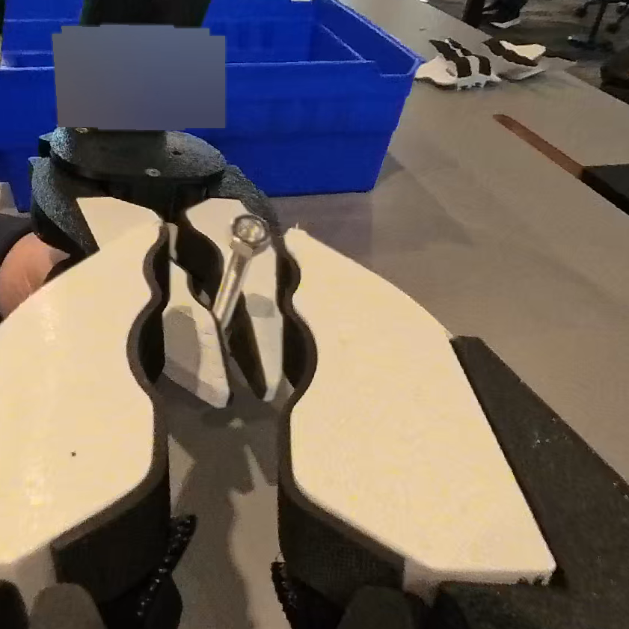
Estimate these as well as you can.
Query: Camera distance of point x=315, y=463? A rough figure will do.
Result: About 3 inches
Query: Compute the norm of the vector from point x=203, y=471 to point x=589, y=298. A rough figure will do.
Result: About 11 inches
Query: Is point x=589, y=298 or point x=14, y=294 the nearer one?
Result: Point x=14, y=294
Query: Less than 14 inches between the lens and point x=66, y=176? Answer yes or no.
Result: Yes
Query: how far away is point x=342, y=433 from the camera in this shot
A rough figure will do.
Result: About 3 inches
